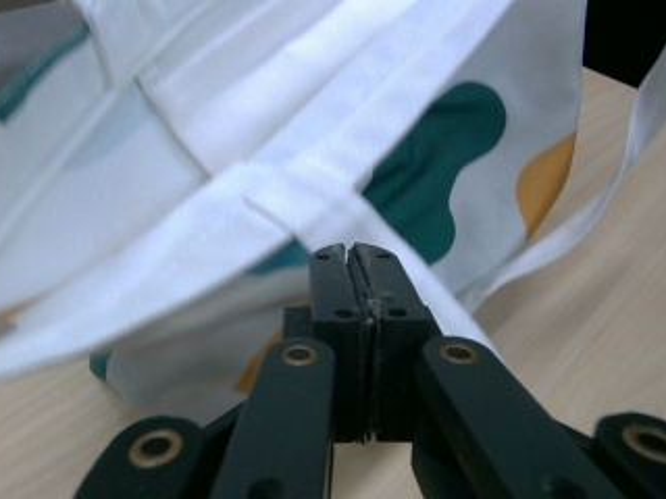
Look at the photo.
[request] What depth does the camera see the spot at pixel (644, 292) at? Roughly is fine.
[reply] Estimated at 0.34 m.
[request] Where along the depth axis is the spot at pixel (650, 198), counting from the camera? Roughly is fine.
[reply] The depth is 0.41 m.
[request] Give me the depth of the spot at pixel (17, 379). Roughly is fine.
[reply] I'd say 0.26 m.
